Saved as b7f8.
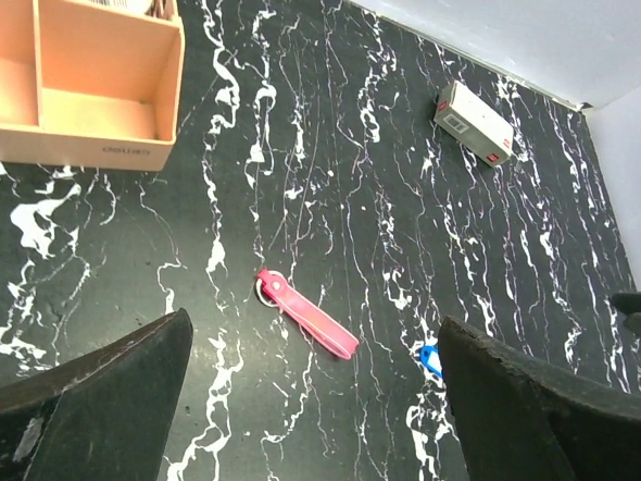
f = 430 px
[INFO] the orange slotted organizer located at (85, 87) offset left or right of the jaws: 0.174m left.
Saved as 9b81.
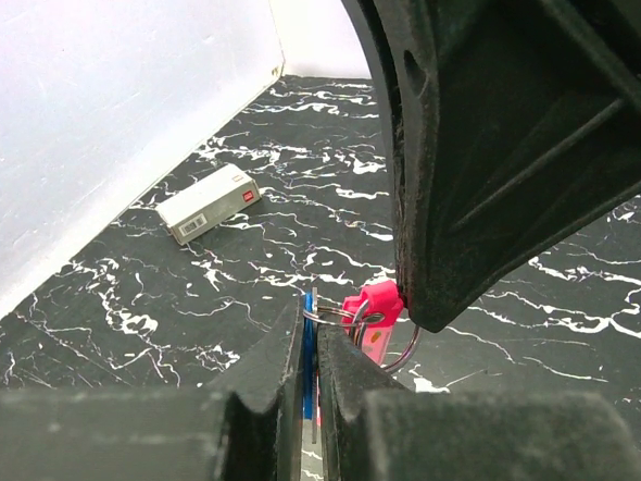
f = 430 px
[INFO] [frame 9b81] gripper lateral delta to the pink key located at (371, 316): 0.019m right.
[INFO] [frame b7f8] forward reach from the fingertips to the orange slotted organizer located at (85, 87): 0.222m.
